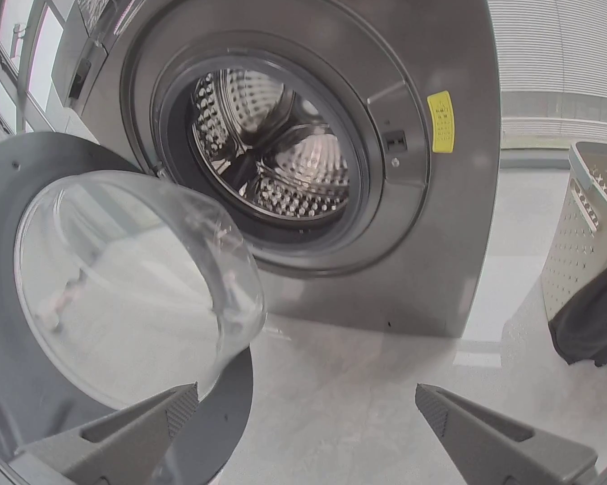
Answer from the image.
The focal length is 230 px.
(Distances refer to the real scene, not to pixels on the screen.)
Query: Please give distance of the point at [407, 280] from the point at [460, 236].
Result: 4.8 inches.
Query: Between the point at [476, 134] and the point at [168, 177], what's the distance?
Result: 17.3 inches.
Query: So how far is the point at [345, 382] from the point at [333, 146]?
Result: 22.2 inches.
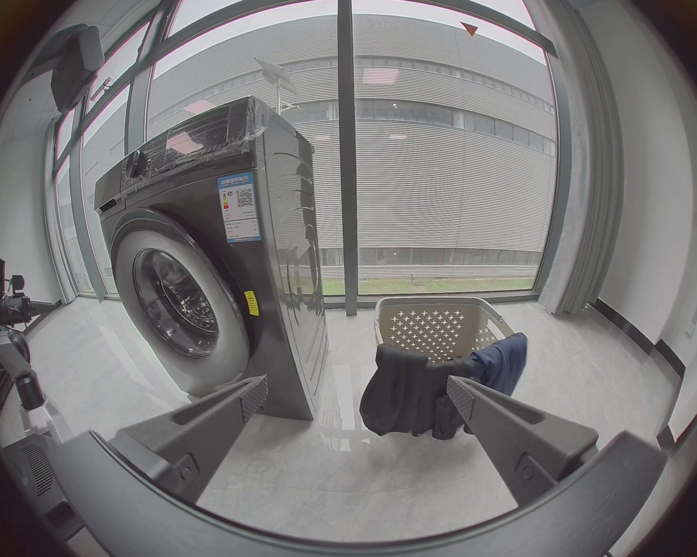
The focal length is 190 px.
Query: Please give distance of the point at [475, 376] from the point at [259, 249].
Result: 20.6 inches.
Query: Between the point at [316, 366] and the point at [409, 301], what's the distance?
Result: 14.7 inches.
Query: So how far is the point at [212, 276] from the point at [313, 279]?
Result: 13.0 inches.
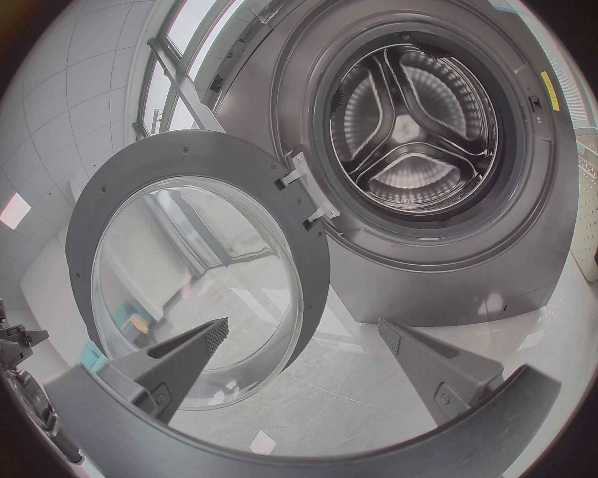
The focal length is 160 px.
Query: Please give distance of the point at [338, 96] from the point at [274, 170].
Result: 6.1 inches.
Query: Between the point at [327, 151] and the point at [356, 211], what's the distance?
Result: 4.3 inches.
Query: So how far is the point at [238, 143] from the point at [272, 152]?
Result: 2.9 inches.
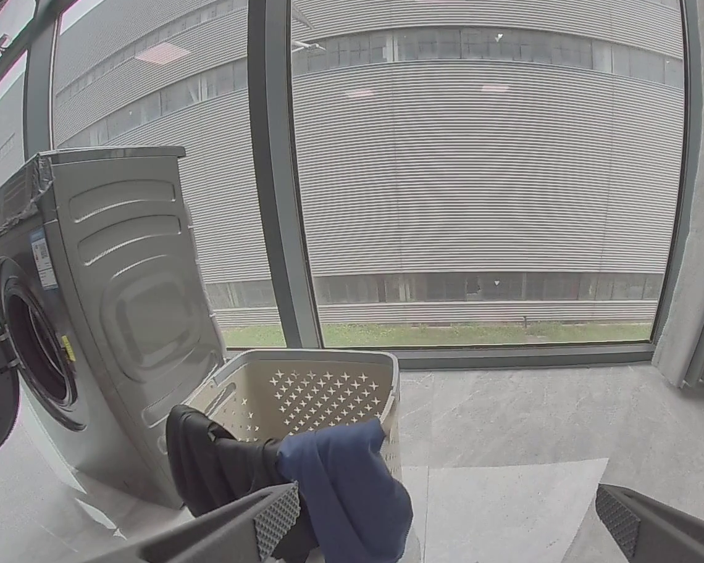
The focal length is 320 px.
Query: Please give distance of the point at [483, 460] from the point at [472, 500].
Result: 5.1 inches.
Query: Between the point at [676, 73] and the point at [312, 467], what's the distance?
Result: 62.6 inches.
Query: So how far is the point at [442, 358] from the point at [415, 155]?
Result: 28.7 inches.
